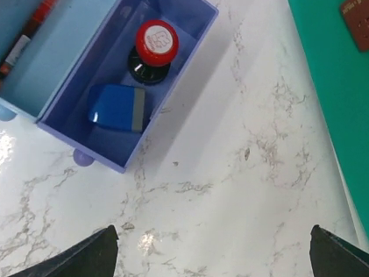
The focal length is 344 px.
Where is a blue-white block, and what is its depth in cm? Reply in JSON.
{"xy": [117, 110], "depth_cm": 32.1}
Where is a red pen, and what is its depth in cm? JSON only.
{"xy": [21, 42], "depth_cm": 31.4}
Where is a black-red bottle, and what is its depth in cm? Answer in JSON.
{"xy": [154, 47], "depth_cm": 29.3}
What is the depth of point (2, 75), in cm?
31.2
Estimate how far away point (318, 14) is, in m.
0.368
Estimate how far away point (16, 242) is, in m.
0.327
